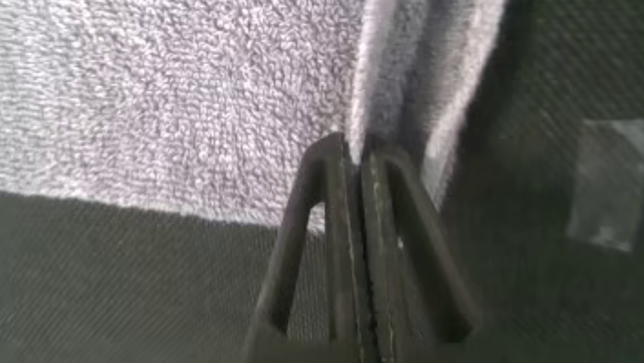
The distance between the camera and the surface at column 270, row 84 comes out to 131 mm.
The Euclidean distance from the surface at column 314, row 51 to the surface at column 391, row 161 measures 29 mm.
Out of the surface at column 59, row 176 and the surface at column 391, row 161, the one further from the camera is the surface at column 59, row 176.
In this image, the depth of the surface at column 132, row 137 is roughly 146 mm.
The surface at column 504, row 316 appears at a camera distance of 149 mm.
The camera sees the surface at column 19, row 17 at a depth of 140 mm.
